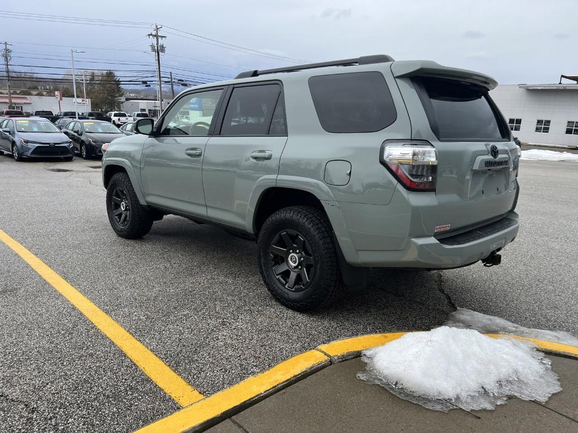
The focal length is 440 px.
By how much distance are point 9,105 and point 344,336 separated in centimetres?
8026

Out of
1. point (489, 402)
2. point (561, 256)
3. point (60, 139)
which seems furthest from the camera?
point (60, 139)

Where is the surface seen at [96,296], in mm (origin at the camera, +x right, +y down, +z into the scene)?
(-1651, 689, 3738)

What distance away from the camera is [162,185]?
15.5ft

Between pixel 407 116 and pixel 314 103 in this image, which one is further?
pixel 314 103

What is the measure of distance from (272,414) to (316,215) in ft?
4.86

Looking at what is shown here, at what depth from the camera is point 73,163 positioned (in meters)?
15.1

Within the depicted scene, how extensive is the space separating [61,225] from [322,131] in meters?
4.63

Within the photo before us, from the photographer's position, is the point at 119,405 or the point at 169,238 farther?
the point at 169,238

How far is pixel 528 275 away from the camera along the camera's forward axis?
451cm

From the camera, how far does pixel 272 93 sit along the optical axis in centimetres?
373

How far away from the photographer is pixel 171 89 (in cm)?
7738

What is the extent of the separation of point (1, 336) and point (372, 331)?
2609 millimetres

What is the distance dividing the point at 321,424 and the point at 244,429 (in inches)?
14.9

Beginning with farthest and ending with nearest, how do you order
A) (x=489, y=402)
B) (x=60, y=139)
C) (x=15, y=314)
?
(x=60, y=139), (x=15, y=314), (x=489, y=402)

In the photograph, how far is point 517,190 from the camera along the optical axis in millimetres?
3871

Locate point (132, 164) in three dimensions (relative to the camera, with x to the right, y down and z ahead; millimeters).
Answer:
(-1842, -610, 5152)

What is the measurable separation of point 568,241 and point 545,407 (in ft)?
14.5

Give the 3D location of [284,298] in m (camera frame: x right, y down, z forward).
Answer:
(-0.03, 0.66, 3.49)

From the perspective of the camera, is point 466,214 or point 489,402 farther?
point 466,214

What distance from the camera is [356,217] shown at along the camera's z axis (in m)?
2.96

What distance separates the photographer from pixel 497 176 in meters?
3.34

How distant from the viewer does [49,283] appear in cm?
399
